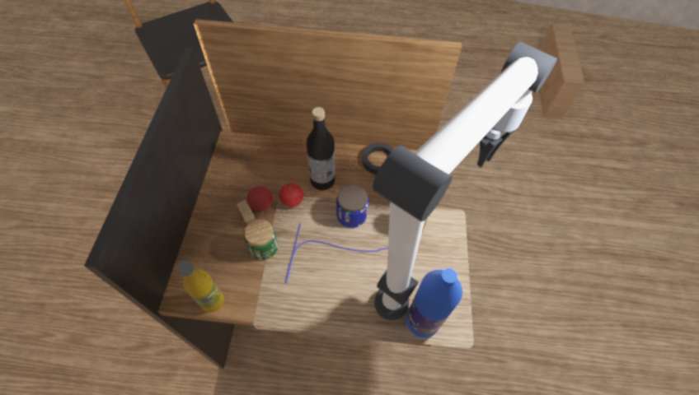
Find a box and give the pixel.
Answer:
(246,211)

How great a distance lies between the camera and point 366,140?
4.940ft

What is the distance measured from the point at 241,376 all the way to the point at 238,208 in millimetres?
844

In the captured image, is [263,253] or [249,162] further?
[249,162]

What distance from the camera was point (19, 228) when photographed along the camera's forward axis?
2.020 m

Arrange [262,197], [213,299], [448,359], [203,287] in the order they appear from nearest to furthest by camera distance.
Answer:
[203,287], [213,299], [262,197], [448,359]

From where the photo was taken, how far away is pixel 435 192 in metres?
0.483

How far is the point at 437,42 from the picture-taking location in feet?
3.758

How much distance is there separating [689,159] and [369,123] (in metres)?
1.972

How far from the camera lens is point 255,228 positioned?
1.107 m

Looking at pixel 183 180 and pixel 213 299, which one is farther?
pixel 183 180

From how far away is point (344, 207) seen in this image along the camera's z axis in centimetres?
114.3

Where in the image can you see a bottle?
(321, 153)

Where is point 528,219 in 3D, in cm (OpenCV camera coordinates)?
(87.7, 10.7, 209.8)

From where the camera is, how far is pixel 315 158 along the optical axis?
3.795 feet

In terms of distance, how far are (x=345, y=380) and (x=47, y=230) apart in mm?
1549

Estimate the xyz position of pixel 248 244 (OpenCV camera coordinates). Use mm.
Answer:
(-260, 122, 1103)

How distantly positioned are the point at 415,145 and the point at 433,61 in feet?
1.215

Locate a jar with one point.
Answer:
[352,206]

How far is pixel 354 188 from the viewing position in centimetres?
117.3
